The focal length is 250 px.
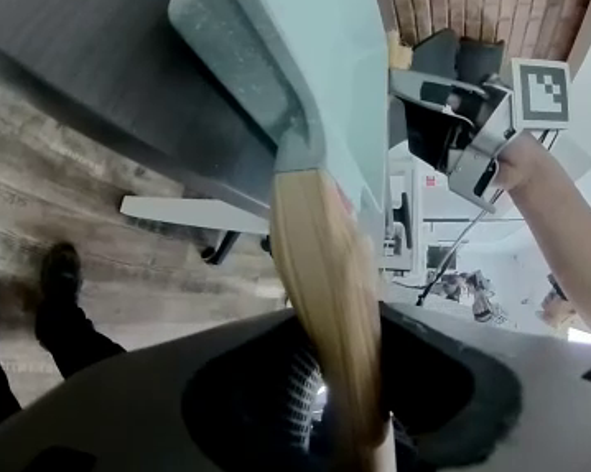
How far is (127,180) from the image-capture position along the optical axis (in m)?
0.720

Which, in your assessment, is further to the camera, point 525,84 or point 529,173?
point 529,173

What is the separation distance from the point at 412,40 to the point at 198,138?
988 mm

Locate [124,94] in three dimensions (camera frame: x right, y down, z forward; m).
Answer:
(-0.049, -0.036, 0.057)

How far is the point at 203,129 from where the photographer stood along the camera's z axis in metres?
0.082

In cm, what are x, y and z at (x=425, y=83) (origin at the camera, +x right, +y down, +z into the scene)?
(11.9, -14.0, 18.1)

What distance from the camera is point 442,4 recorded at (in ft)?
1.576

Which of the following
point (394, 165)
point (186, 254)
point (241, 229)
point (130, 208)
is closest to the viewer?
point (241, 229)

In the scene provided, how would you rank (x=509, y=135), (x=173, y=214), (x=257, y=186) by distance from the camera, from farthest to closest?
1. (x=173, y=214)
2. (x=509, y=135)
3. (x=257, y=186)

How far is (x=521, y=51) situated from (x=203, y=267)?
5.034 feet

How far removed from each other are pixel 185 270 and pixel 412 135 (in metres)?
0.931

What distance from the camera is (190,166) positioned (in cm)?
8.1

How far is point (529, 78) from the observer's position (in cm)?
12.4

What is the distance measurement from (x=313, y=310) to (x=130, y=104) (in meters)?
0.081

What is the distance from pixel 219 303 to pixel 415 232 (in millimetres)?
930

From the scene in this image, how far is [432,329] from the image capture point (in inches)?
2.85

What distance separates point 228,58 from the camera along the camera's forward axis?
0.238ft

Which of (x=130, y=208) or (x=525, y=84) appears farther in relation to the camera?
(x=130, y=208)

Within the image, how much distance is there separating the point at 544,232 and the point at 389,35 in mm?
262

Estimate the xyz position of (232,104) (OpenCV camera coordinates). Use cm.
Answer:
(-2.7, -5.2, 9.1)

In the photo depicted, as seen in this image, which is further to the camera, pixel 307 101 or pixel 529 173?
pixel 529 173

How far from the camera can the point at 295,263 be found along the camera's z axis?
0.080 m

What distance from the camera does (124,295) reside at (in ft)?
2.457
